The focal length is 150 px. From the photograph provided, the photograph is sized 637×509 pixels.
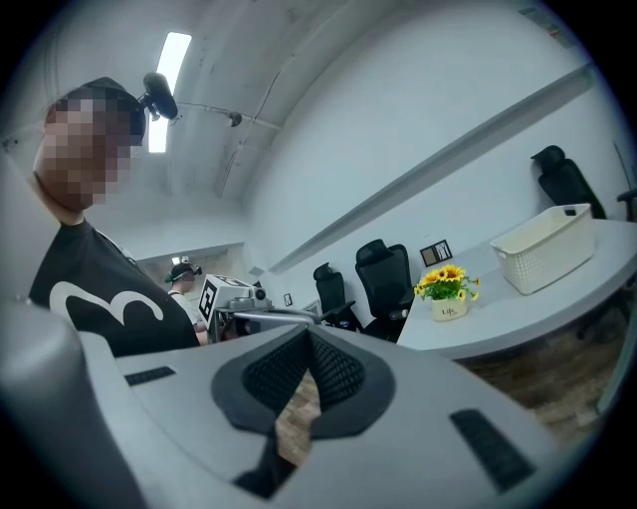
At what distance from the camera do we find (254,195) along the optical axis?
7.849ft

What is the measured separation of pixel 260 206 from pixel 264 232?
16.96 inches

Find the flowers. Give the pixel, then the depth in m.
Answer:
(447, 291), 0.377 m

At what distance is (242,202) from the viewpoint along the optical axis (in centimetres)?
273.5

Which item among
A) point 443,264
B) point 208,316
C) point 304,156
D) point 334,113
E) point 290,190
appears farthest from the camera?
point 290,190

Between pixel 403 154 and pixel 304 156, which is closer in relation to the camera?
pixel 403 154

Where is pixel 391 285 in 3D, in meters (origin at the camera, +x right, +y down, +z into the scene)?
(0.647, 0.282, 1.162)

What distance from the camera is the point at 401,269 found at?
109.3 centimetres

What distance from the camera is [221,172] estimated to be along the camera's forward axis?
2182 millimetres

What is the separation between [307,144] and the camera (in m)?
1.494

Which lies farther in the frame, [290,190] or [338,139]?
[290,190]

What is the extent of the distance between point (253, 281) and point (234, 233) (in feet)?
3.588

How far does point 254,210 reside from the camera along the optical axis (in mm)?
2474

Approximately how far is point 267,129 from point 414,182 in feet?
6.257

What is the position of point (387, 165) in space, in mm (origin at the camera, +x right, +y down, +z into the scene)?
(582, -685, 1029)

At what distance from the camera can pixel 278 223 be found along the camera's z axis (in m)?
2.083

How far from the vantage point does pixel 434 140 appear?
2.466ft

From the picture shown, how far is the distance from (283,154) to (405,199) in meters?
1.584
